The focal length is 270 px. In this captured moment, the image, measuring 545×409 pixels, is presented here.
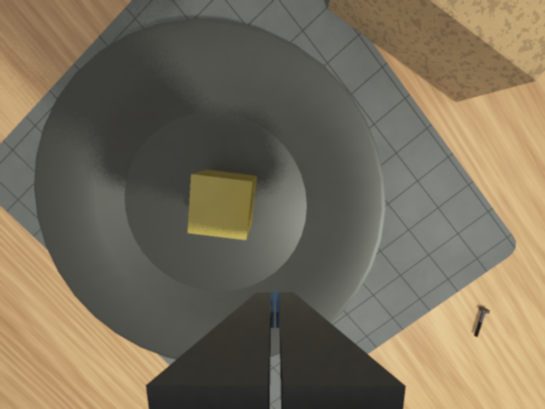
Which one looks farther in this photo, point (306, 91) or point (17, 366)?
point (17, 366)

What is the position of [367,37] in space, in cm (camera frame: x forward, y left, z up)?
(18.2, -6.3, 11.2)

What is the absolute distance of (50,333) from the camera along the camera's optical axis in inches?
9.26

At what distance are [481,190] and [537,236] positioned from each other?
0.06 m

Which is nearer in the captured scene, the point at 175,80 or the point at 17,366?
the point at 175,80

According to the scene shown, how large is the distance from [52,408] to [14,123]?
252 millimetres

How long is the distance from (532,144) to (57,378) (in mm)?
432

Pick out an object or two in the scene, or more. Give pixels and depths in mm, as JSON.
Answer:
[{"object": "plate", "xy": [181, 128], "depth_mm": 194}, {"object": "bolt", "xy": [480, 319], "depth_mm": 220}, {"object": "block", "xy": [221, 204], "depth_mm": 167}]

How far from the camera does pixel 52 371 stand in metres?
0.24

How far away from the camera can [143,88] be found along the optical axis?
181mm

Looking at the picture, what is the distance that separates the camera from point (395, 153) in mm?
199

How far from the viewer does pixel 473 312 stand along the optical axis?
22.3 cm

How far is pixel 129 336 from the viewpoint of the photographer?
8.12 inches

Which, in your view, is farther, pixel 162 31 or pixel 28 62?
pixel 28 62

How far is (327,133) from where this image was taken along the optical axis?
0.18 metres

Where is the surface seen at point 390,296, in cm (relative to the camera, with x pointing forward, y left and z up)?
(22.1, -9.6, -7.5)

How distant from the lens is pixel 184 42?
0.552ft

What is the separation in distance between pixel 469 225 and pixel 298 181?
13.6 centimetres
